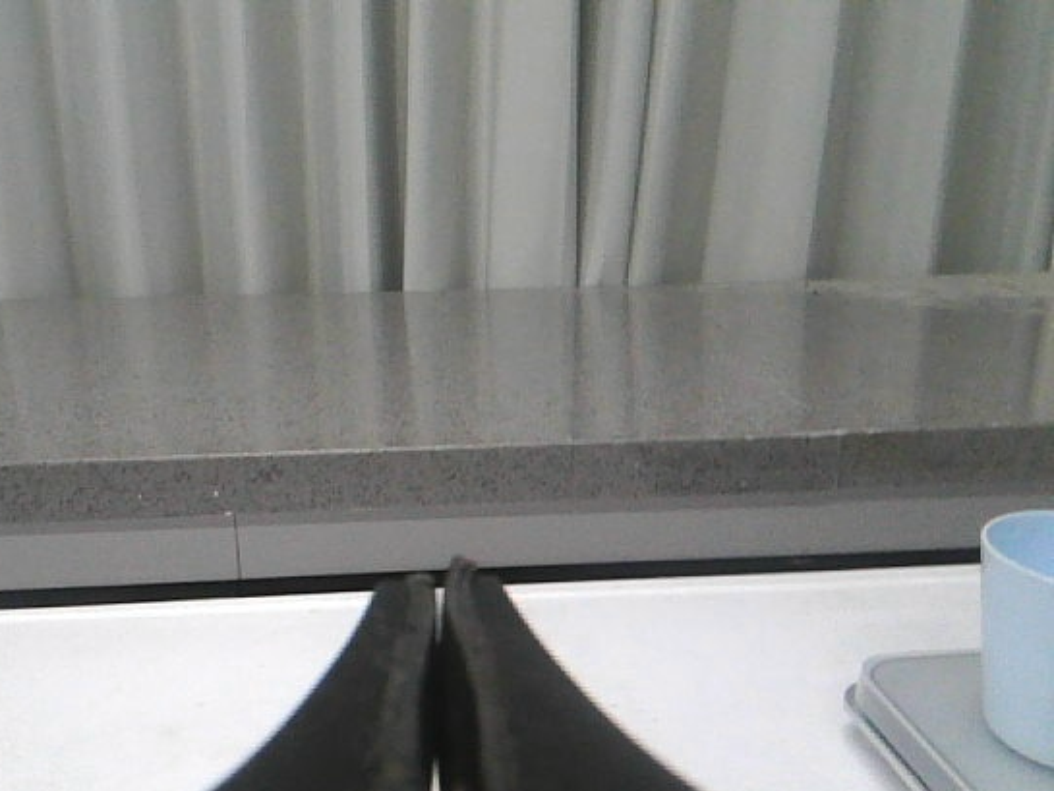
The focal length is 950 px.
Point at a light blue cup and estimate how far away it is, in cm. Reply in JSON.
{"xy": [1018, 542], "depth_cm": 38.9}
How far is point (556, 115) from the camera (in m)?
1.106
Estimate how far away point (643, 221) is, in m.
1.159
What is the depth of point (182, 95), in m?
1.127
